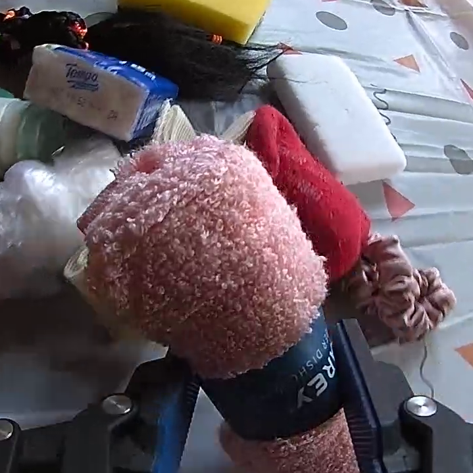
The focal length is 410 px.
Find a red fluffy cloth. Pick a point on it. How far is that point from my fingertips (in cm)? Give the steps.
Where the fingertips would meet: pixel (267, 326), depth ≈ 13.1 cm
Red fluffy cloth: pixel (337, 225), depth ≈ 17.2 cm
Ahead = object depth - fingertip depth = 17.2 - 13.1 = 4.1 cm
Right of the fingertips ≈ 3.0 cm
Down from the fingertips ≈ -3.3 cm
Total distance = √(ahead² + right² + down²) = √(4.1² + 3.0² + (-3.3)²) = 6.1 cm
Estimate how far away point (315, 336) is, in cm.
9.0
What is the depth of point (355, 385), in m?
0.085
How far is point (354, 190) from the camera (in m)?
0.234
